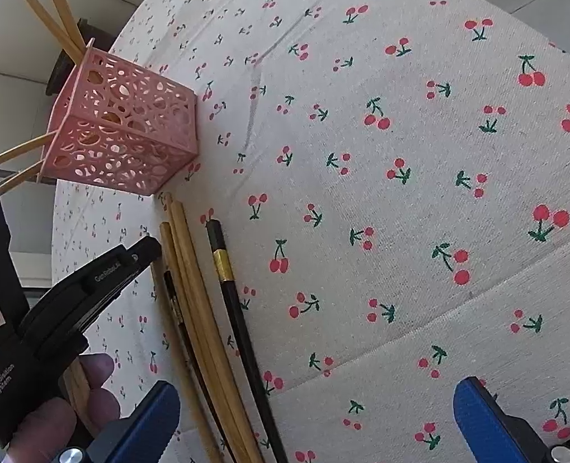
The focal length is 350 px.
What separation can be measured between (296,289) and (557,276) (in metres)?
0.12

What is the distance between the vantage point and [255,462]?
0.17 meters

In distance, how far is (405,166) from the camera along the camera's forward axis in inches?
5.67

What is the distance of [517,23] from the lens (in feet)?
0.38

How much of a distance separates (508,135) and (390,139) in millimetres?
54

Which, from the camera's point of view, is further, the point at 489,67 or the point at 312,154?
the point at 312,154

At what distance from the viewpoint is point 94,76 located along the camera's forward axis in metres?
0.18

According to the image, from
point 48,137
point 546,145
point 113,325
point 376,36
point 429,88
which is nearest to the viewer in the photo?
point 546,145

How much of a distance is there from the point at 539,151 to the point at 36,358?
0.23m

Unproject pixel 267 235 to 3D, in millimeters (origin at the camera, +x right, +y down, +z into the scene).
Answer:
(-10, 2, 188)

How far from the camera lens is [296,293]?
17.0cm

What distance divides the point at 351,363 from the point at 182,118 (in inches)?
8.03

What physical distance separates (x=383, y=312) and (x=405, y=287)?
0.57 inches

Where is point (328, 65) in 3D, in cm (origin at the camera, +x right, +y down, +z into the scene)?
(2.2, -9.6, 18.1)

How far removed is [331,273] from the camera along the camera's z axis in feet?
0.52

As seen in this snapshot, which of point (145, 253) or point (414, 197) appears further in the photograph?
point (145, 253)

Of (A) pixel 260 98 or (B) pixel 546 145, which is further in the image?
(A) pixel 260 98

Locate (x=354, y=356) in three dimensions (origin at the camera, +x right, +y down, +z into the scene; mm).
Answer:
(31, 55, 144)

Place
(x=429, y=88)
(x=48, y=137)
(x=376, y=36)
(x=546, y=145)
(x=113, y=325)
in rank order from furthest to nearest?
(x=113, y=325)
(x=48, y=137)
(x=376, y=36)
(x=429, y=88)
(x=546, y=145)

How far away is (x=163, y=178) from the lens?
0.845 feet

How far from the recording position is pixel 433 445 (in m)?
0.11

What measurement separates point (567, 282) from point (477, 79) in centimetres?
9.4

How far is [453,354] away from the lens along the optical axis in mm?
117
